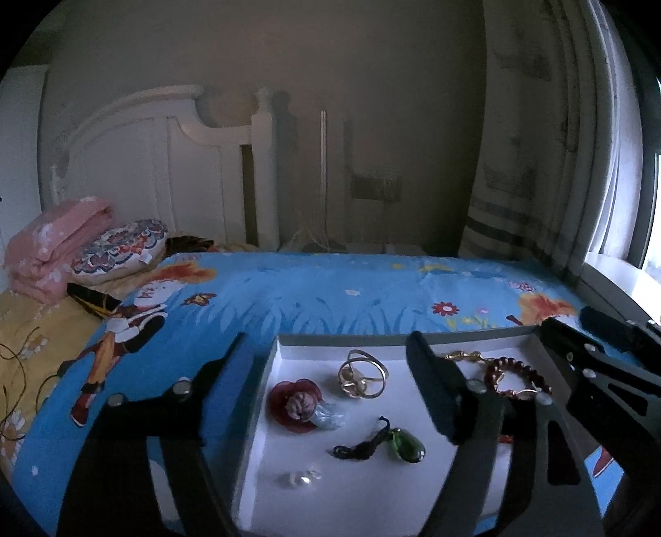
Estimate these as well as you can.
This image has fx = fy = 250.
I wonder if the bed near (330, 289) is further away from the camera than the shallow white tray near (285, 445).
yes
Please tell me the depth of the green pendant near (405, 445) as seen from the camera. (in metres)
It's about 0.146 m away.
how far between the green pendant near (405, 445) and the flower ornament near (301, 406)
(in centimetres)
My estimate is 8.2 cm.
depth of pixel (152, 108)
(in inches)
It's 26.1 in away.
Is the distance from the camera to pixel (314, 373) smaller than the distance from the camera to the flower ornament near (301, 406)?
no
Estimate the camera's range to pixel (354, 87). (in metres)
0.696 m or so.
